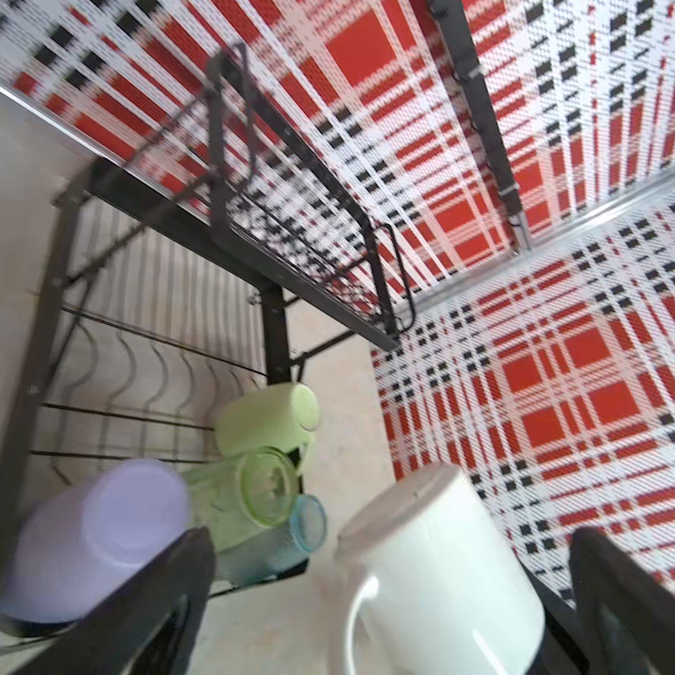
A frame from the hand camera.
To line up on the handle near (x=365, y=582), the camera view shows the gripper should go down.
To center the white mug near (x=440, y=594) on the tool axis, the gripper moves 2.3 cm to the right and 8.3 cm down.
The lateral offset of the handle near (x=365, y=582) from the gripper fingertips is 1.0 cm to the left.
